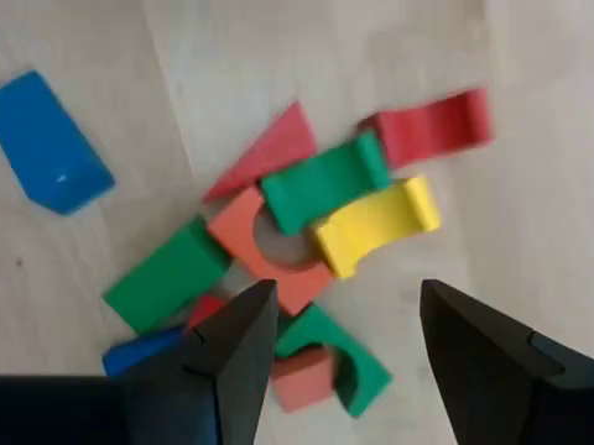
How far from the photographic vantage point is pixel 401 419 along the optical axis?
0.236 meters

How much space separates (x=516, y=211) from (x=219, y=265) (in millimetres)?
180

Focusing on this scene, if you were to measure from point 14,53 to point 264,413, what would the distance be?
21.8 centimetres

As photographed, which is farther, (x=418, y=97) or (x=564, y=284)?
(x=564, y=284)

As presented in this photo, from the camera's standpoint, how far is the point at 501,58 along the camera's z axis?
22.9cm

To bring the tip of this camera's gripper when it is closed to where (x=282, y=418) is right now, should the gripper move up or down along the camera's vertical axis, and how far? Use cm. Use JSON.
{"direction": "down", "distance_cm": 9.1}

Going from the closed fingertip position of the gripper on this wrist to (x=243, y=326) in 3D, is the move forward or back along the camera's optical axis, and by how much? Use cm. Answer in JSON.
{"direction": "back", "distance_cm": 3.4}

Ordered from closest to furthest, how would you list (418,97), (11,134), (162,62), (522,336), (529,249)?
(522,336) < (11,134) < (162,62) < (418,97) < (529,249)

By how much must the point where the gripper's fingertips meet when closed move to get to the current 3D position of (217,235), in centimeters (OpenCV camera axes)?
(-5.0, -1.3, 7.1)

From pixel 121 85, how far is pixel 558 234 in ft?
0.873

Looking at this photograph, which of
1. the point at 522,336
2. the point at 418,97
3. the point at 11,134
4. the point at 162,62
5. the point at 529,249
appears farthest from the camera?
the point at 529,249

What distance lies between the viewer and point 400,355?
233mm

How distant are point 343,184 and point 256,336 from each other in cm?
13.0

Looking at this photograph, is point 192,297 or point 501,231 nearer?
point 192,297

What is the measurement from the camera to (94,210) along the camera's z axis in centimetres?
19.7

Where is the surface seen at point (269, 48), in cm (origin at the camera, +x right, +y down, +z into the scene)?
(-1.4, -9.0, 20.6)

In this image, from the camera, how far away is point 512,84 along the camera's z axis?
0.761 ft

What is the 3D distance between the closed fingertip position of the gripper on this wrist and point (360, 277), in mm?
118

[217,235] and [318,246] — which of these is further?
[318,246]

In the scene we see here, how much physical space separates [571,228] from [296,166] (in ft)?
0.610

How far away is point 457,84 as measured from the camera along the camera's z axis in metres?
0.226

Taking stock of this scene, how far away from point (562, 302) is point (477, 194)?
95mm

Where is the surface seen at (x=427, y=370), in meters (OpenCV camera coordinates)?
(0.079, 0.089, 0.237)

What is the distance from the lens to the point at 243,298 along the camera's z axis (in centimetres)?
9.0

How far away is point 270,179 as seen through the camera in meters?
0.183

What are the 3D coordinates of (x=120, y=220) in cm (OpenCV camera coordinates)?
(-8.7, -0.1, 20.0)

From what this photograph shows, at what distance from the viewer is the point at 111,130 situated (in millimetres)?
196
